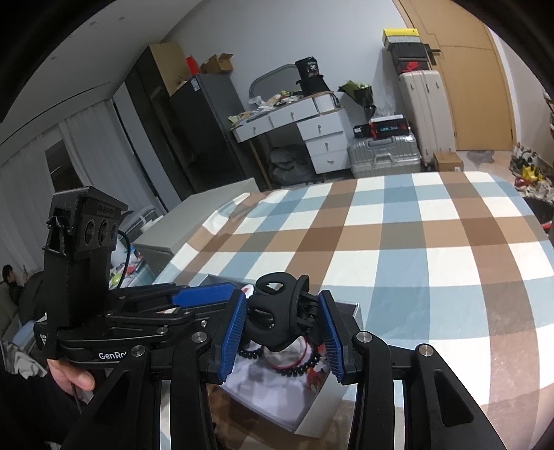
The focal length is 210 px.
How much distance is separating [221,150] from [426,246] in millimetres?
2047

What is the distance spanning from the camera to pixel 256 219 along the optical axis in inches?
19.37

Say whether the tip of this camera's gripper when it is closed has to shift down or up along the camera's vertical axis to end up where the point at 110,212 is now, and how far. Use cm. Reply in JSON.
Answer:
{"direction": "up", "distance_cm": 5.9}

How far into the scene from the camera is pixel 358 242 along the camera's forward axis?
0.291m

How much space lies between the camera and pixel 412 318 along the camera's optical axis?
0.543 feet

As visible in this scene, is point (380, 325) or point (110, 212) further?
point (380, 325)

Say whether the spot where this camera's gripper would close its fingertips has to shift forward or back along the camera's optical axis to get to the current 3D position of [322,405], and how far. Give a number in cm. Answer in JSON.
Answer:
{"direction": "back", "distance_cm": 2.9}

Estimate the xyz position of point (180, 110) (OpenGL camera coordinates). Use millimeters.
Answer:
(-1075, 1370, -1751)

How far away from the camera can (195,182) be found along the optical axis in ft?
8.037

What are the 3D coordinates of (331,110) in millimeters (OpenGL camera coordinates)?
(365, 976, -1363)

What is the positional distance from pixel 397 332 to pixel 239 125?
6.422 ft

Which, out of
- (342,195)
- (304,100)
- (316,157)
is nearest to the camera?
(342,195)

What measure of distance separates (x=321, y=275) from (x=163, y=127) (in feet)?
9.155

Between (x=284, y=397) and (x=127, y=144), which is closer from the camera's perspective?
(x=284, y=397)

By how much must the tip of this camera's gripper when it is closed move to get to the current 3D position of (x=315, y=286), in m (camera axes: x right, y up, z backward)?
(0.039, -0.020, -0.125)

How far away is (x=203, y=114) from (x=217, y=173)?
662 millimetres

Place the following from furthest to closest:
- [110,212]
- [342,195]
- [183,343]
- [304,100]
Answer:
[304,100]
[342,195]
[110,212]
[183,343]

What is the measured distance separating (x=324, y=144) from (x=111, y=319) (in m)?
1.691

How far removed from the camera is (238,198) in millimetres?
599

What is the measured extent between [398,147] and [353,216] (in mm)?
1065

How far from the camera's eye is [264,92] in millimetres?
1746

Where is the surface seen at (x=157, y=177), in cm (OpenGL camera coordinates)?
(-183.8, 92.5, -264.4)

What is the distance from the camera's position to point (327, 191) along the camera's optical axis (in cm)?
47.5

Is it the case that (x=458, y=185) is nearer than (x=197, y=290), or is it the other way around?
(x=197, y=290)

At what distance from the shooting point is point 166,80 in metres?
1.617

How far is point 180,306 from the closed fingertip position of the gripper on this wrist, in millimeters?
99

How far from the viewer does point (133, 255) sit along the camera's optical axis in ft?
3.138
